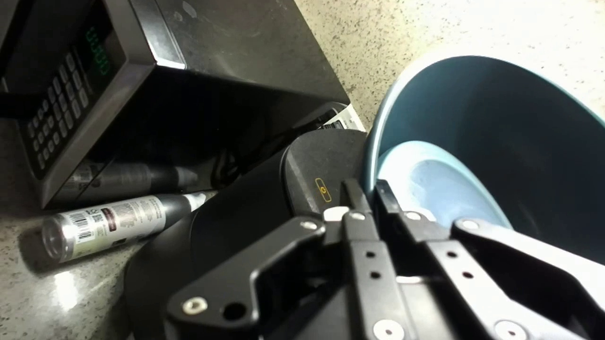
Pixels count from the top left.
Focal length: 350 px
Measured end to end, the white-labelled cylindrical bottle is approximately 219 millimeters.
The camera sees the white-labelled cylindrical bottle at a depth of 408 millimeters.
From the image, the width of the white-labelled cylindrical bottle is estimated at 50 millimeters.
